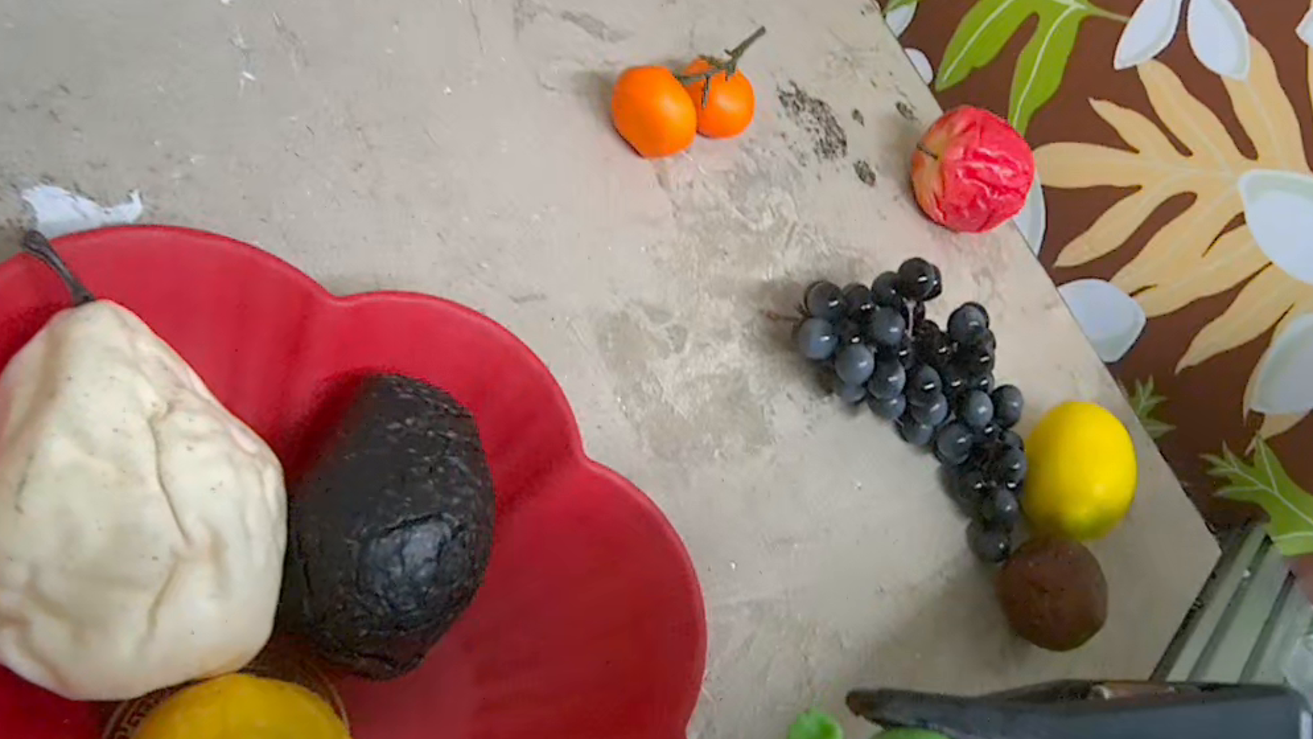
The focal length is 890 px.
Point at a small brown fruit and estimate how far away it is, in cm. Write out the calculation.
Location: (1052, 592)
Edge pixels: (1004, 614), (1103, 574)
Size in pixels = √((1103 - 1004)² + (614 - 574)²) = 107 px
Actual size ≈ 5.2 cm
Distance from the camera = focal length × actual size / size in pixels = 890 × 5.2 / 107 = 43.3 cm
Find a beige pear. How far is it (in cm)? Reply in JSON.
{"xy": [118, 497], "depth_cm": 19.8}
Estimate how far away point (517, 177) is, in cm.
39.7
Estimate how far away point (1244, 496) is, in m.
0.686
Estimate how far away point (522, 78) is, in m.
0.427
